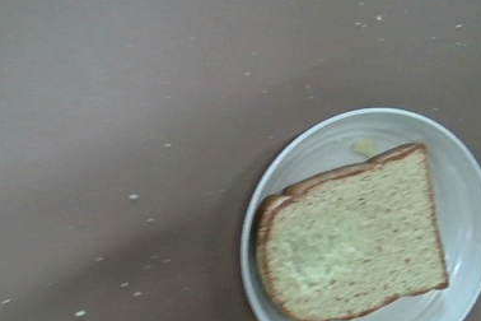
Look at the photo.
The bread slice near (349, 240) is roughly fourteen centimetres across.
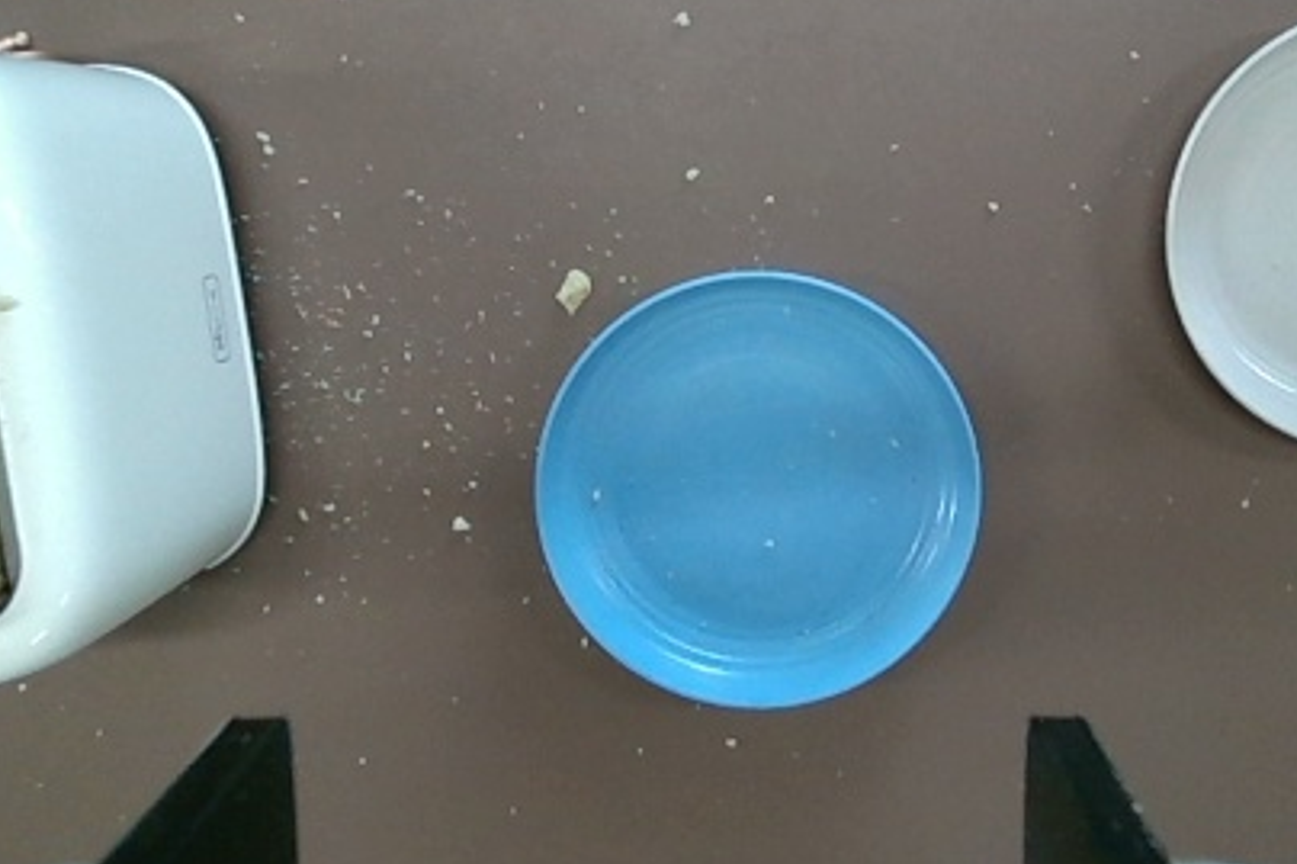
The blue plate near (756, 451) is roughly twenty centimetres across.
